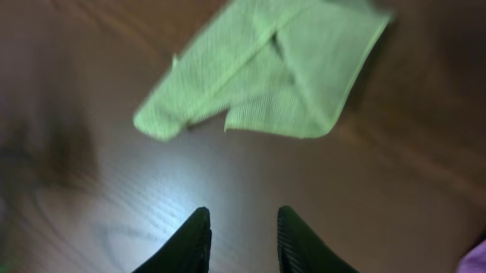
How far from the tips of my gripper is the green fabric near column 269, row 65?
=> about 7.9 inches
